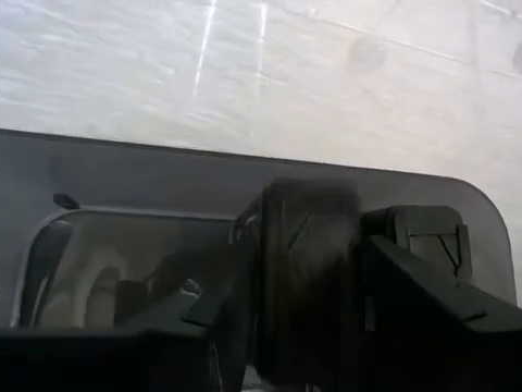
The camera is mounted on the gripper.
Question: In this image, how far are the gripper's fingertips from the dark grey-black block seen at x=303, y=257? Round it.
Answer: The fingertips are 2 centimeters from the dark grey-black block seen at x=303, y=257.

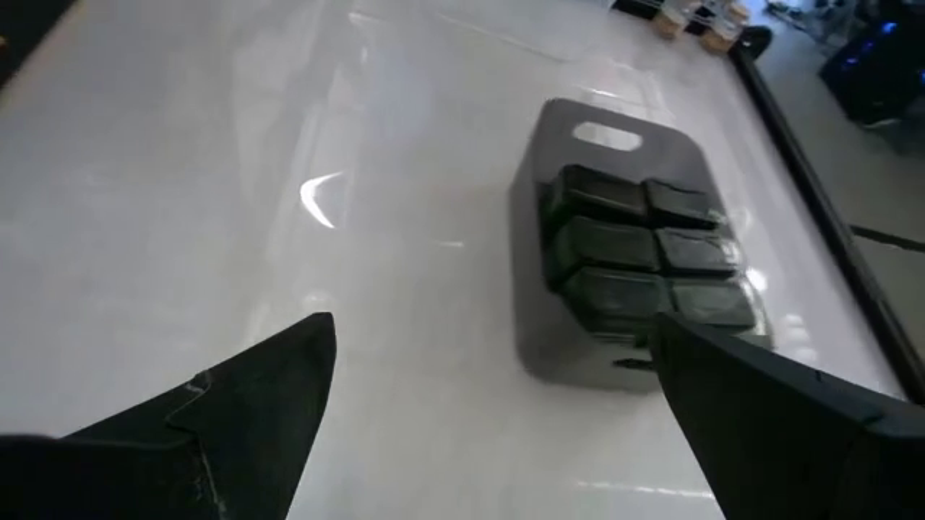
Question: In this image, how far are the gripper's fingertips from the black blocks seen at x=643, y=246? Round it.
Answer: The fingertips are 20 centimeters from the black blocks seen at x=643, y=246.

